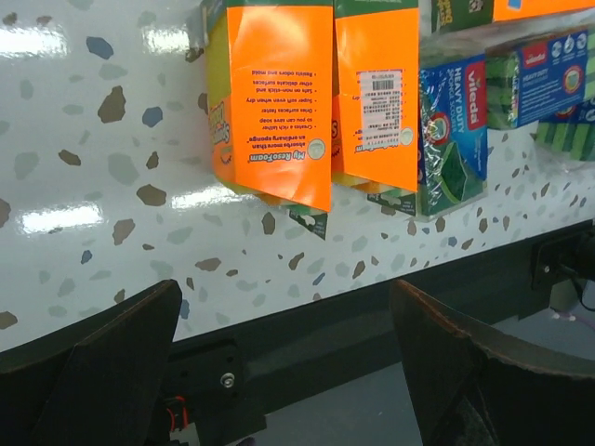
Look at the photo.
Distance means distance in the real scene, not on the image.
what is distance between point <537, 164> and point <361, 221>
=> 10.3in.
If I drew a straight line from point <272, 414> to point <78, 55>, how long would it be?
=> 14.0in.
Estimate, in the real 3D scene, the distance from point <400, 177> to point <109, 272>.
=> 9.1in.
Which one is closer to the lens, point <361, 221> or point <109, 272>, in this image?
=> Point <109, 272>.
Would you say point <537, 164> sits under 10in away from the camera? Return a boolean.
=> False
Is point <272, 414> less than 20in out from the lens? Return a boolean.
=> True
